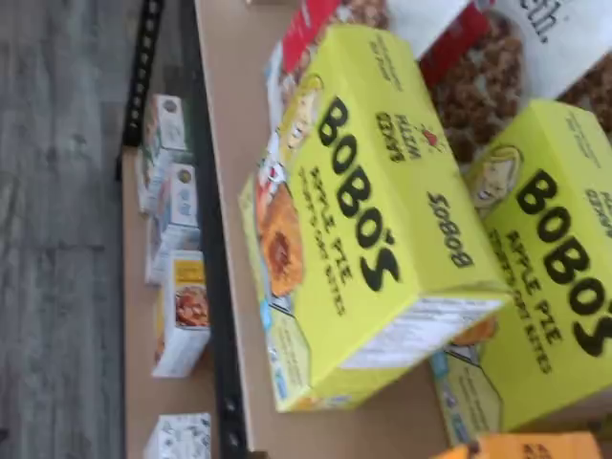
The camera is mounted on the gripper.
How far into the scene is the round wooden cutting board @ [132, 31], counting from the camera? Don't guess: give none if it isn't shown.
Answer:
none
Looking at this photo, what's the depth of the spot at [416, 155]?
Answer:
Close to 253 millimeters.
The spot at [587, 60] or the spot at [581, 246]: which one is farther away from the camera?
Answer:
The spot at [587, 60] is more distant.
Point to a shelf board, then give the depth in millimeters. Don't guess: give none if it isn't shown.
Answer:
[225, 115], 441 millimeters
